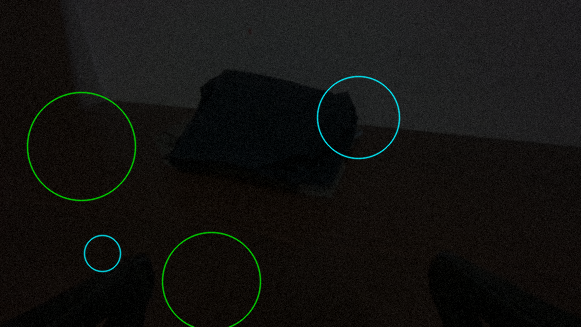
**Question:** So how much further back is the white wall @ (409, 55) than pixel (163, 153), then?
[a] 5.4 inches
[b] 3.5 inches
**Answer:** b

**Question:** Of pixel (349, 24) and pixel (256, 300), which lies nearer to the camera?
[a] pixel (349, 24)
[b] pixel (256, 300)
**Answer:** b

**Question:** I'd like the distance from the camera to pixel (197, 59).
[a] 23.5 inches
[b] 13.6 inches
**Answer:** a

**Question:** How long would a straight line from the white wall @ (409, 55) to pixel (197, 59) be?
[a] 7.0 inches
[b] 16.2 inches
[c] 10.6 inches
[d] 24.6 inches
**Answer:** b

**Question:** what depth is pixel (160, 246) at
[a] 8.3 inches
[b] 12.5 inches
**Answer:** b

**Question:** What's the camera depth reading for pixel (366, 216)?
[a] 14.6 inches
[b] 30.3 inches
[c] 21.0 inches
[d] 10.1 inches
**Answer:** a

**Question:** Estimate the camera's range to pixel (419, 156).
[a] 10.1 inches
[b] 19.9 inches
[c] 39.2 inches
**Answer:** b

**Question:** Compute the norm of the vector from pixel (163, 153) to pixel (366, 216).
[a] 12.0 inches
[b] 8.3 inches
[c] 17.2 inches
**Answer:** a

